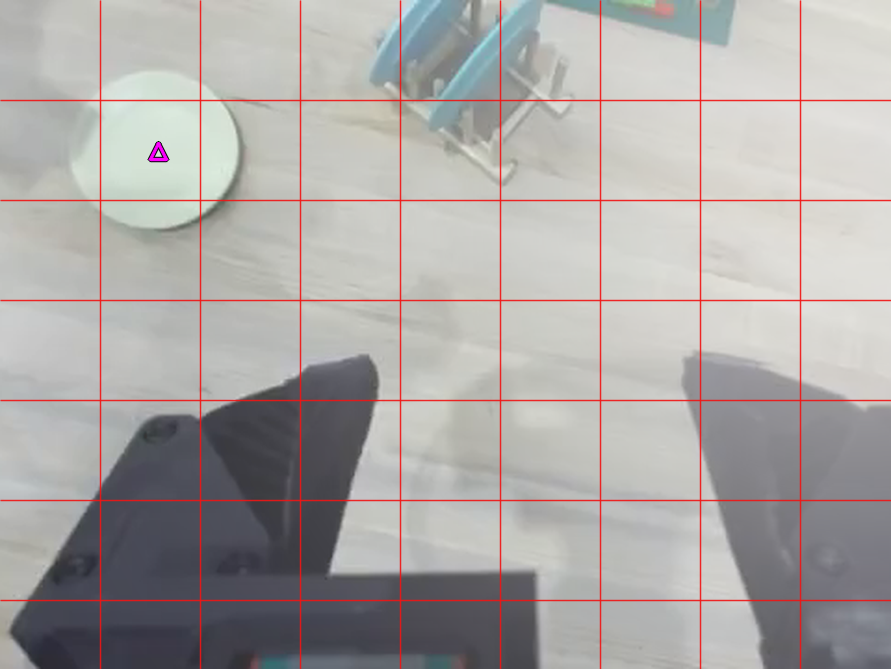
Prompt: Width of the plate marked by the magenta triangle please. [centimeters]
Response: To fit around the plate marked by the magenta triangle, the fingers should spread 12.1 cm.

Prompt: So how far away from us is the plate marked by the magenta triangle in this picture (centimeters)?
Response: Relative to the camera, the plate marked by the magenta triangle sits at a depth of 48.9 cm.

